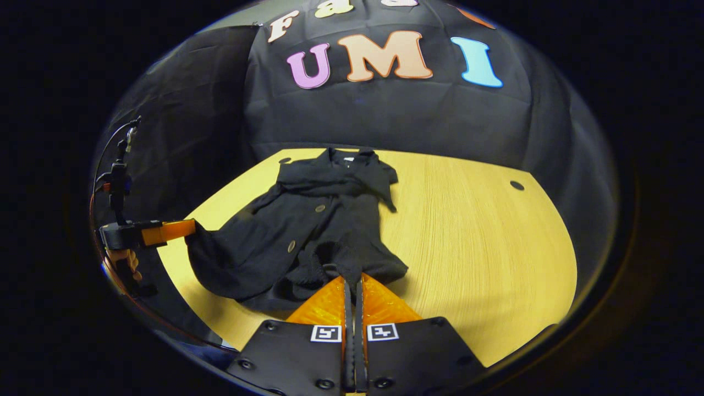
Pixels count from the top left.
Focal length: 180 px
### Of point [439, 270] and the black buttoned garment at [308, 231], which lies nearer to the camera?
point [439, 270]

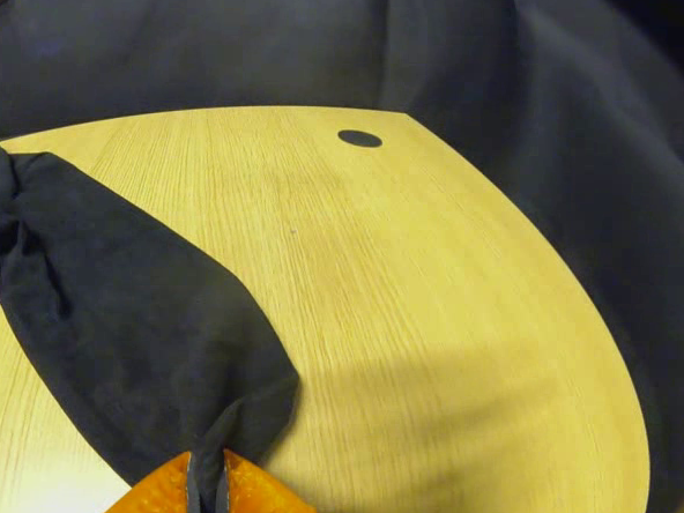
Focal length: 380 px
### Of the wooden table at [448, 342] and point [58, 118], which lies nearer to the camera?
wooden table at [448, 342]

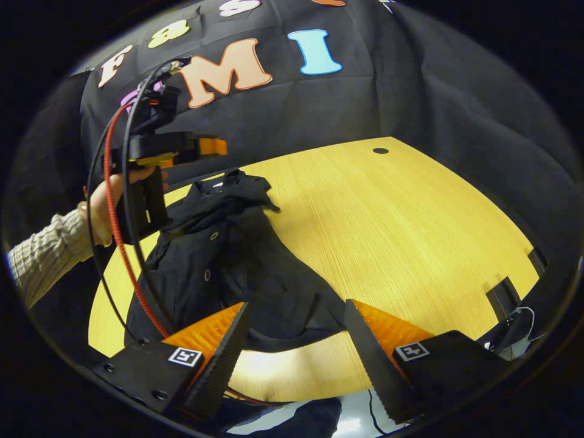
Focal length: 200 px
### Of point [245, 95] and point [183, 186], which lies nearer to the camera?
point [245, 95]

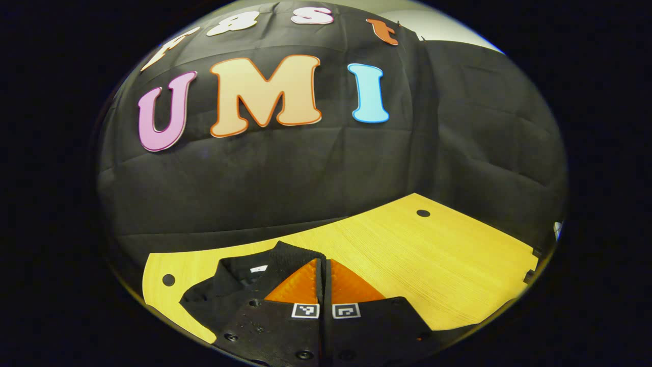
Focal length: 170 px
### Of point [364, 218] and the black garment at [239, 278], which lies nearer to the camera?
black garment at [239, 278]

